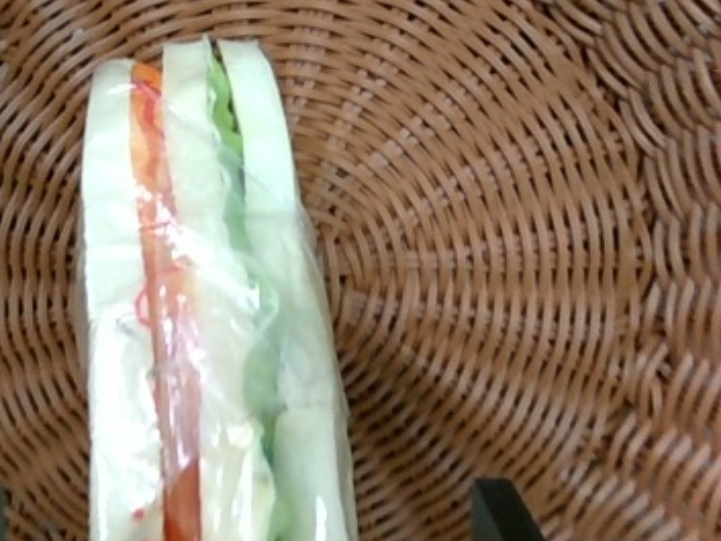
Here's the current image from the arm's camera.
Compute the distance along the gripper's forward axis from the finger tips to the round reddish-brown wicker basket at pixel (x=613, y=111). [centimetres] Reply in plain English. The axial distance from the jaws to the round reddish-brown wicker basket at pixel (x=613, y=111) is 7.3 centimetres.
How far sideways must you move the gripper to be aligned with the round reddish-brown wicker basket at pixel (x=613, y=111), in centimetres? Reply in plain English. Seen from the wrist camera, the round reddish-brown wicker basket at pixel (x=613, y=111) is offset from the fingertips by 10.4 centimetres to the right.
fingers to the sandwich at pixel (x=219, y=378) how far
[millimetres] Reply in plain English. The gap from the gripper tips to the sandwich at pixel (x=219, y=378) is around 24 millimetres.
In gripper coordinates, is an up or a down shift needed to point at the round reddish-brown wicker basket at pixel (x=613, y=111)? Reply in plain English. In the end effector's frame, pointing straight at the round reddish-brown wicker basket at pixel (x=613, y=111) requires the gripper to move up.
